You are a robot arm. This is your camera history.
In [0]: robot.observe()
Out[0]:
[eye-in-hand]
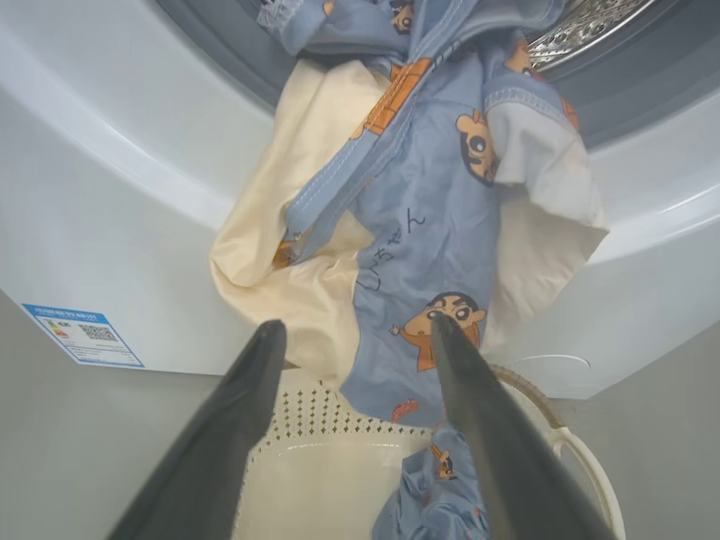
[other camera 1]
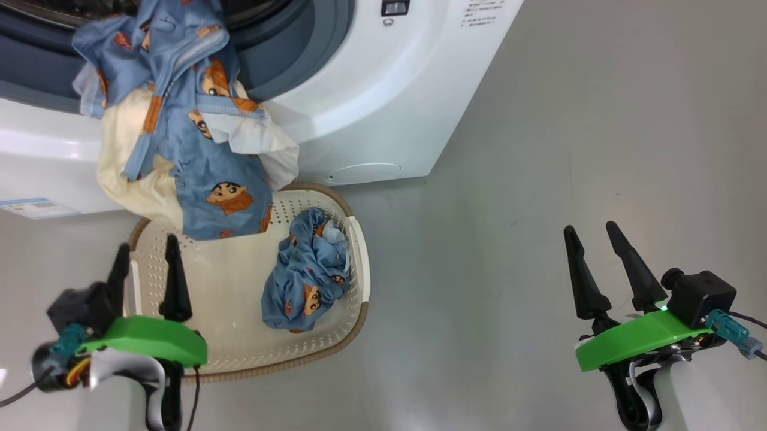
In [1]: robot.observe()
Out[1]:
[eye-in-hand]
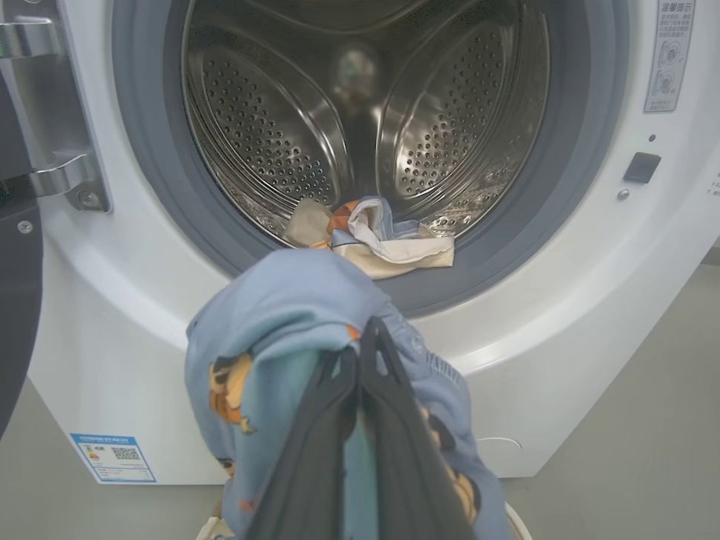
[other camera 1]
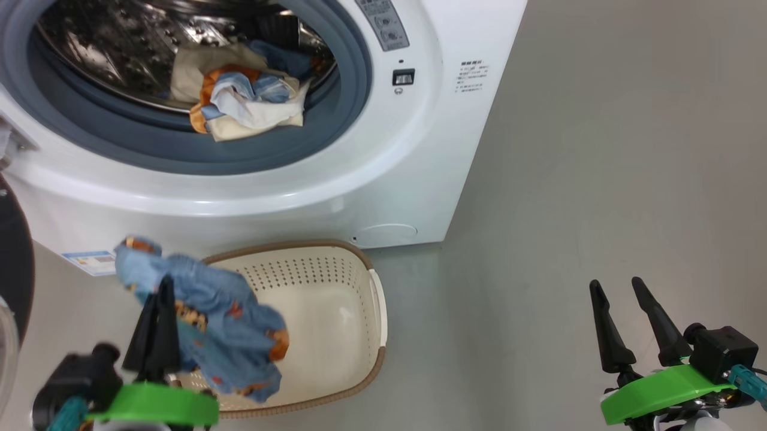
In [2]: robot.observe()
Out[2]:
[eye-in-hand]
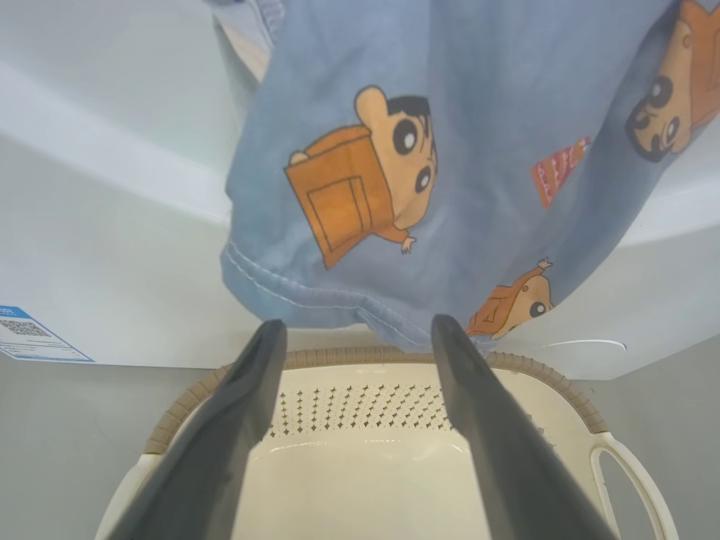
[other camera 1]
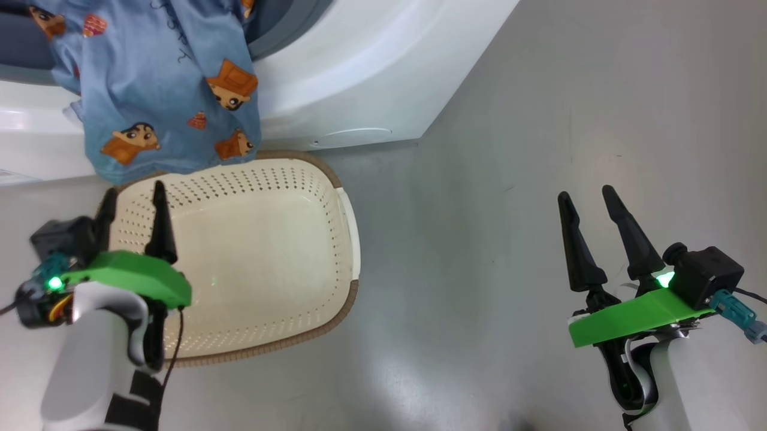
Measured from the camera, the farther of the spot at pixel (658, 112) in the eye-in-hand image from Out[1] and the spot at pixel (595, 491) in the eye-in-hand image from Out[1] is the spot at pixel (595, 491) in the eye-in-hand image from Out[1].
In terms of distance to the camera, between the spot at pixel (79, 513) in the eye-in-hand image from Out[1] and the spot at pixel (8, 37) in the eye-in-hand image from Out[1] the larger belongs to the spot at pixel (79, 513) in the eye-in-hand image from Out[1].
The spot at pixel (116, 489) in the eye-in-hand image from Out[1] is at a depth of 44.5 cm.
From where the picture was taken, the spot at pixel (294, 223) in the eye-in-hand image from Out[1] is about 40.0 cm away.
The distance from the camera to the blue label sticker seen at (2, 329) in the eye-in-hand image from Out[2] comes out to 24.0 cm.
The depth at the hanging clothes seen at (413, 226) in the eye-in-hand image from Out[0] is 17.4 cm.
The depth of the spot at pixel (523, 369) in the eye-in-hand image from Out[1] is 36.3 cm.
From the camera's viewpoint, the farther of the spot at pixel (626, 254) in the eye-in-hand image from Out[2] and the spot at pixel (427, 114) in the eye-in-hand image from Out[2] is the spot at pixel (626, 254) in the eye-in-hand image from Out[2].
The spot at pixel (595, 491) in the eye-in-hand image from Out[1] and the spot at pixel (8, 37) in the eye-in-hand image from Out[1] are 76.9 cm apart.
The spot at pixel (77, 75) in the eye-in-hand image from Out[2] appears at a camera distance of 12.1 cm.
